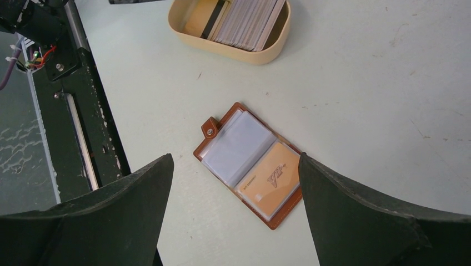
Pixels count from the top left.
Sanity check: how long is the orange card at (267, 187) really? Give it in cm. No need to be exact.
9
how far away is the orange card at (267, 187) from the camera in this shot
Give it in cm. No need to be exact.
32
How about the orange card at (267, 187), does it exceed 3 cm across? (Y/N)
Y
